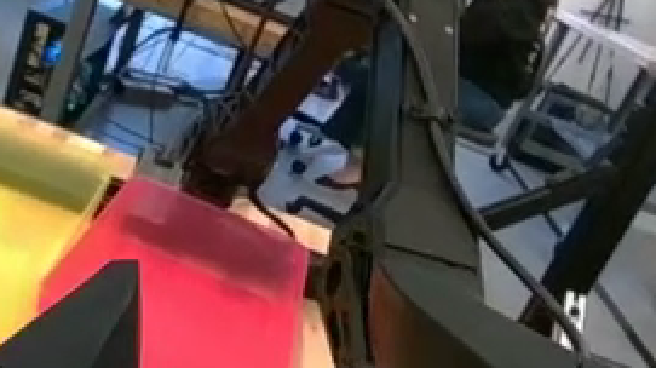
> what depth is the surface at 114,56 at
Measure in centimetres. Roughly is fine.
317 centimeters
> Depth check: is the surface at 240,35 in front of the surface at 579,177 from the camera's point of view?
No
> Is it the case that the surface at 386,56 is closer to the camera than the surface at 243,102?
Yes
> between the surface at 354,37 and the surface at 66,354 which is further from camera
The surface at 354,37
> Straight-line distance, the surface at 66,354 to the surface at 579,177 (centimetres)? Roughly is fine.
76 centimeters
